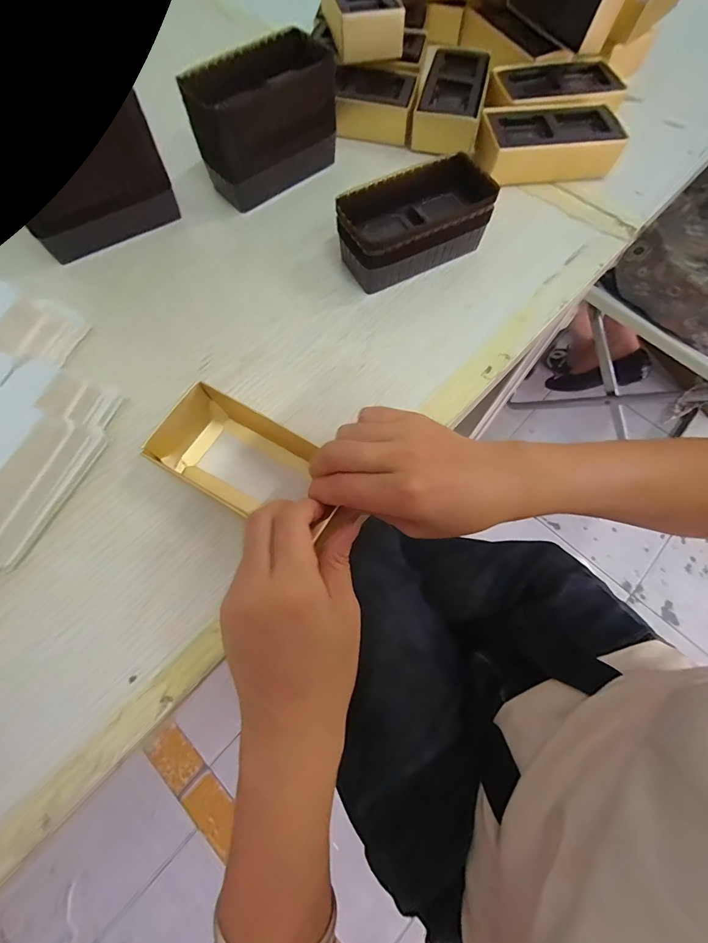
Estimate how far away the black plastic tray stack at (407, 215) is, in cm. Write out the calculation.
Endpoints: (341, 256), (500, 189)
Physical size ≈ 13.6 cm
Size in pixels = sqrt((500 - 341)^2 + (256 - 189)^2) = 173 px
Focal length ≈ 390 px
Depth = focal length * physical size / size in pixels = 390 * 13.6 / 173 = 30.7 cm
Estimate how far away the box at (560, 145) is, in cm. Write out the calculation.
Endpoints: (474, 148), (627, 143)
Physical size ≈ 13.8 cm
Size in pixels = sqrt((627 - 474)^2 + (148 - 143)^2) = 153 px
Depth = focal length * physical size / size in pixels = 390 * 13.8 / 153 = 35.2 cm
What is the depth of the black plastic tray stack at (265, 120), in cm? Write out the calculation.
Endpoints: (190, 127), (335, 67)
Physical size ≈ 13.3 cm
Size in pixels = sqrt((335 - 190)^2 + (127 - 67)^2) = 157 px
Depth = focal length * physical size / size in pixels = 390 * 13.3 / 157 = 33.0 cm
